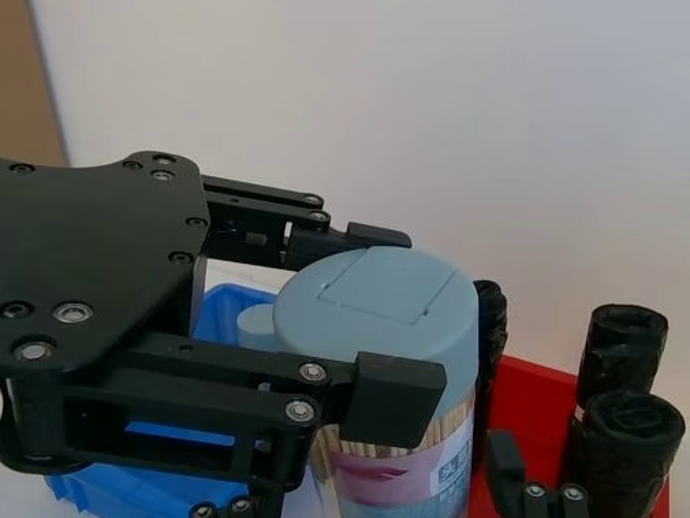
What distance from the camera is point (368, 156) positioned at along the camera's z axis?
21.89 inches

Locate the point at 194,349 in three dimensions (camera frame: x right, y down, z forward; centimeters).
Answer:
(-2.6, 1.6, 9.6)

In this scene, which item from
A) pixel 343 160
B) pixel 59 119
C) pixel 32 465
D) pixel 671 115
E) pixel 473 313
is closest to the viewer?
pixel 32 465

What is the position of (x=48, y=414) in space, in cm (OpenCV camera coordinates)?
(-4.7, 2.5, 8.5)

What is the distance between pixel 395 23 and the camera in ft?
1.612

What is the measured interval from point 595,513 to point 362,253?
0.715ft

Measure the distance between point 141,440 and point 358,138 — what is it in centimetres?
48.4

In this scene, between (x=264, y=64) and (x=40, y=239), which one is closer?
(x=40, y=239)

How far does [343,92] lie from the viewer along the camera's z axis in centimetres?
54.2

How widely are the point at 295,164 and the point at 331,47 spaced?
5.20 inches

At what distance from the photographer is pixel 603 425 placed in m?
0.248

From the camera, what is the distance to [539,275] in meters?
0.509

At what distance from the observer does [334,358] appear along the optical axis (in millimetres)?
106

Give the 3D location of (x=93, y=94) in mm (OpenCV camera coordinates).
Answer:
(-327, -214, 727)

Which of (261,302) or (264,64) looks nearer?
(261,302)

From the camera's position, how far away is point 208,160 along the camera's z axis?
66.8 cm

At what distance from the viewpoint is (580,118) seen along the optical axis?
1.446 ft

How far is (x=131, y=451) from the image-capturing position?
0.311ft

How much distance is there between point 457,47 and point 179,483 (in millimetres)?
428

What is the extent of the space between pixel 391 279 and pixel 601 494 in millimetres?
205

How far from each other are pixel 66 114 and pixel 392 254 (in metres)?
0.773

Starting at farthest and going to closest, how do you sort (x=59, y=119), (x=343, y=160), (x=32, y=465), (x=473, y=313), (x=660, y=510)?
1. (x=59, y=119)
2. (x=343, y=160)
3. (x=660, y=510)
4. (x=473, y=313)
5. (x=32, y=465)

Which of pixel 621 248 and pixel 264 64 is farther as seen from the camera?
pixel 264 64
